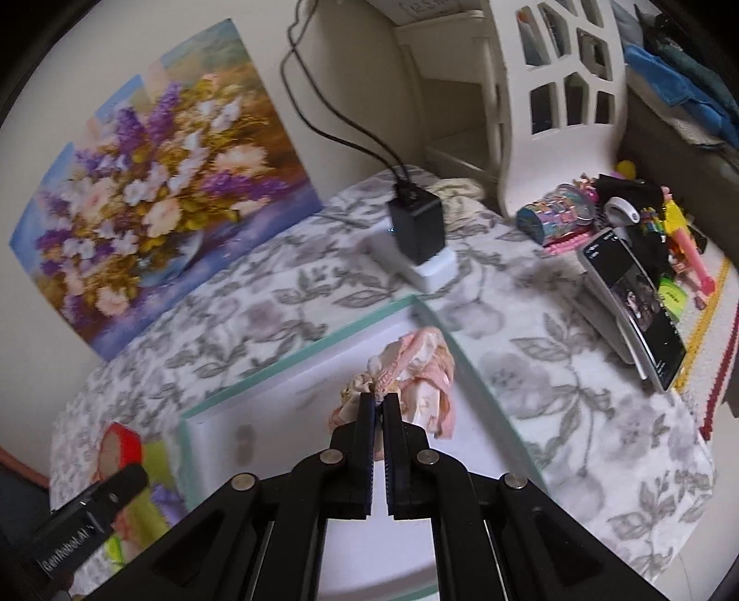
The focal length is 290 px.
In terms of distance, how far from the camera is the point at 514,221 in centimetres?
33.0

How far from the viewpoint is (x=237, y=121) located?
307 millimetres

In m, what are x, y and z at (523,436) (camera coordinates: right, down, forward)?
(0.121, 0.090, 0.196)

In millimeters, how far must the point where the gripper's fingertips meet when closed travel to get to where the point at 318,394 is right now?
148

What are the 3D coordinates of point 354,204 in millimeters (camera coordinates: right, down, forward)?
(-33, -201, 440)

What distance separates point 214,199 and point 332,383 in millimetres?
350

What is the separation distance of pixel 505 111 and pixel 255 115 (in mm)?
345

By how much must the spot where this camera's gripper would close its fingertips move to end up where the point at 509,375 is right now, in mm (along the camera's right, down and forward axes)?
(118, 7, 98)

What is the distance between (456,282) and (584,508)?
25.8cm

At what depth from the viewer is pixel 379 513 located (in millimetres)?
190

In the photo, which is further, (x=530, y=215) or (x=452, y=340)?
(x=530, y=215)

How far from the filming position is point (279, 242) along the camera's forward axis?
0.433 m

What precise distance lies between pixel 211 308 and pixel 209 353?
0.283 feet

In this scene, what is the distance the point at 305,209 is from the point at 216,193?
0.156m

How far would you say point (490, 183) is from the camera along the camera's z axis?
389 mm

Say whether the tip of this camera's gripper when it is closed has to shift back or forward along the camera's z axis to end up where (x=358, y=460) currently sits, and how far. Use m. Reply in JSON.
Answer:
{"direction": "back", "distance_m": 0.050}

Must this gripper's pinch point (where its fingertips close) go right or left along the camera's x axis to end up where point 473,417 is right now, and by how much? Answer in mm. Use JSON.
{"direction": "right", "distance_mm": 80}

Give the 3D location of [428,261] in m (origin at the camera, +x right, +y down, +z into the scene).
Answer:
(0.056, -0.067, 0.287)

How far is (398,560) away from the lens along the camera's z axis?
0.536 feet

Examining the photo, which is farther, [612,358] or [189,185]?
[189,185]

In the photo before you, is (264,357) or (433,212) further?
(264,357)

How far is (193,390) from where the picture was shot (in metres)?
0.312

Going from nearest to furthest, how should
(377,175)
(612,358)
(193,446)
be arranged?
(612,358) → (193,446) → (377,175)

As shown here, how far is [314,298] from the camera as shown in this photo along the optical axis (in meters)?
0.339

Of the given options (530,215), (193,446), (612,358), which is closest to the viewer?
(612,358)

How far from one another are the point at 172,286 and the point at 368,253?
0.366 m

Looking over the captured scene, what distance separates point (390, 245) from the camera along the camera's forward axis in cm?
31.7
